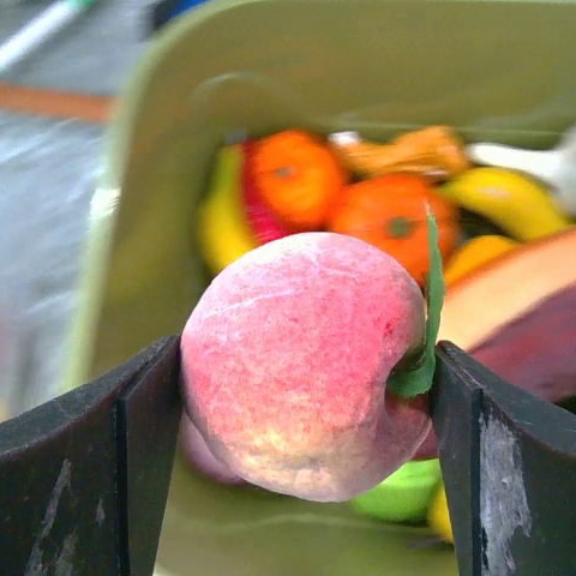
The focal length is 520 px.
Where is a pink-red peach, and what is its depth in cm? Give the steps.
Pixel: (304, 324)
Opposite edges: (297, 234), (311, 499)
Apparent size = √((311 − 297)² + (499 − 234)²) = 265 px
True size ≈ 6.4 cm
Distance = focal length × true size ÷ apparent size = 520 × 6.4 ÷ 265 = 12.6 cm
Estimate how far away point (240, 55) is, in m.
0.277
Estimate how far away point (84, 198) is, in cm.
42.0
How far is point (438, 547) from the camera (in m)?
0.267
